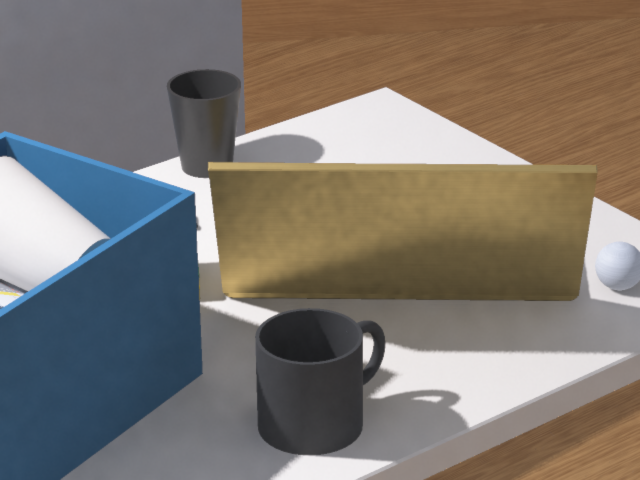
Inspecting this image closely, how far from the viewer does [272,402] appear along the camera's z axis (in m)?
1.663

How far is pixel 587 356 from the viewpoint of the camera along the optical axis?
70.75 inches

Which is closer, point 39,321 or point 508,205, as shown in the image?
point 39,321

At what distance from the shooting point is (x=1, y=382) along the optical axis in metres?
1.553

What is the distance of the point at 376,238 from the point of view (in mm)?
1800

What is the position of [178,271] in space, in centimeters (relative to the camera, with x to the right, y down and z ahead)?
(-11.3, 2.5, 170.7)

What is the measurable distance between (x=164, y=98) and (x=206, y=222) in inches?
18.67

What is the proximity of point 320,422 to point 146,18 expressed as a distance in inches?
33.62

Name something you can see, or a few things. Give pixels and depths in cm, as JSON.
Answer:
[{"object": "cup", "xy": [204, 117], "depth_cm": 204.8}, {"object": "ball", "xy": [618, 265], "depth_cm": 186.6}]

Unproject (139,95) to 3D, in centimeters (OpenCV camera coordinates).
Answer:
(-20.5, -16.4, 243.1)

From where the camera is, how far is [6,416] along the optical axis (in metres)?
1.569

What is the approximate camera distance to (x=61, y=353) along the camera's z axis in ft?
5.266

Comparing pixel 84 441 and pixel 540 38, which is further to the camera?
pixel 540 38

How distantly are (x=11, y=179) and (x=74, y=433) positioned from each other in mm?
203

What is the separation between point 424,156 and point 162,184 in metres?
0.477

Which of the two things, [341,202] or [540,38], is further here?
[540,38]

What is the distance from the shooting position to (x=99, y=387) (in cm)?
165.9

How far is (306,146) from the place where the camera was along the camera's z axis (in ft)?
7.046
